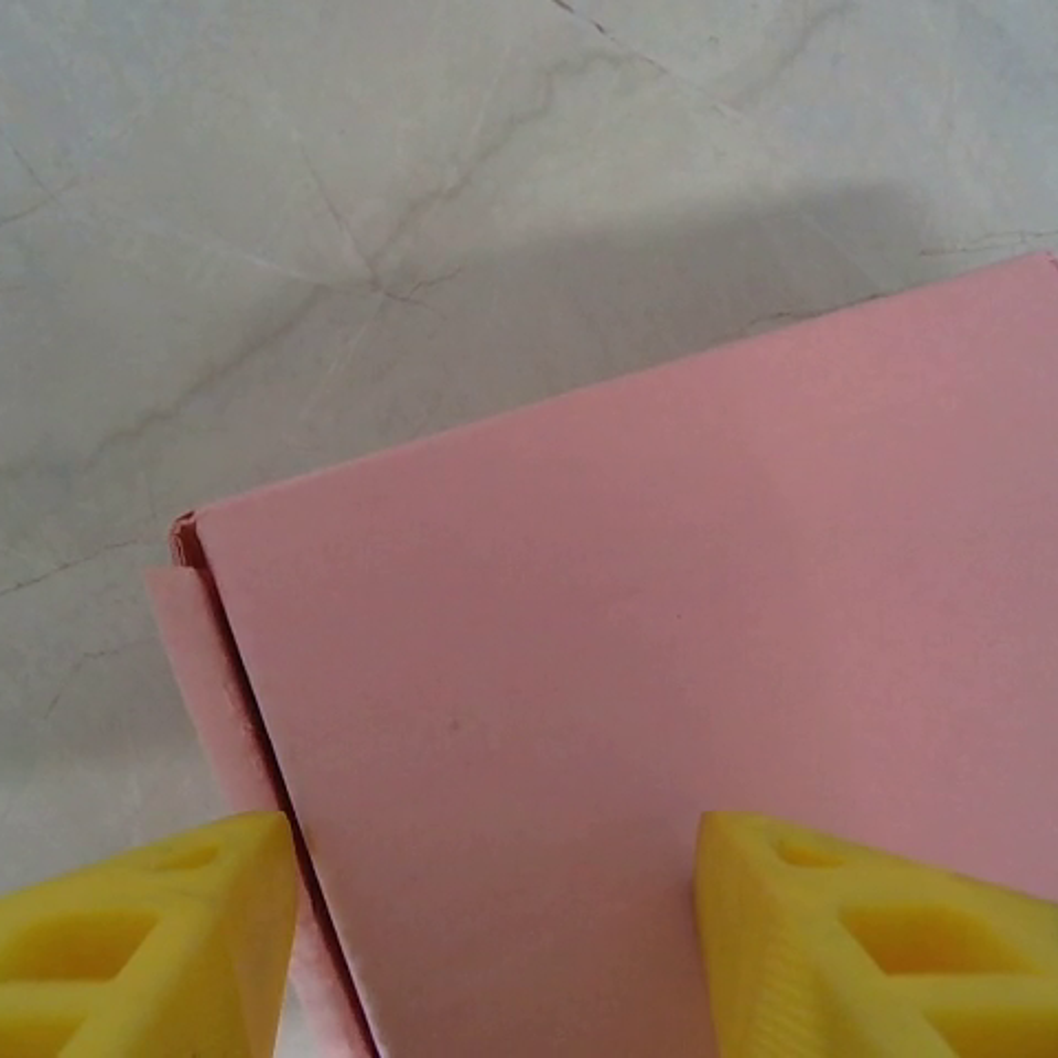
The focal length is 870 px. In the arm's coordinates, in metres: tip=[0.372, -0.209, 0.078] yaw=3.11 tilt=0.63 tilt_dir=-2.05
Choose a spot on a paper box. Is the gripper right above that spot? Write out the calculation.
Paper box: at (675, 596)
Spot straight below the gripper: (482, 850)
Gap right in the picture ≈ 0.027 m
Gap up in the picture ≈ 0.028 m
Picture right, in the arm's axes = (cos(yaw), sin(yaw)) = (cos(3.11), sin(3.11)) = (-1.000, 0.032)
Picture up, in the arm's axes = (-sin(yaw), cos(yaw)) = (-0.032, -1.000)
Move = gap right · picture right + gap up · picture up = 0.027 · (-1.000, 0.032) + 0.028 · (-0.032, -1.000) = (-0.028, -0.027) m
Target = tip + move = (0.372, -0.209) + (-0.028, -0.027) = (0.344, -0.236) m
Distance to move = √((-0.028)² + (-0.027)²) = 0.039 m
Lined up (within 0.02 m)? 0.039 ≥ 0.02, so no
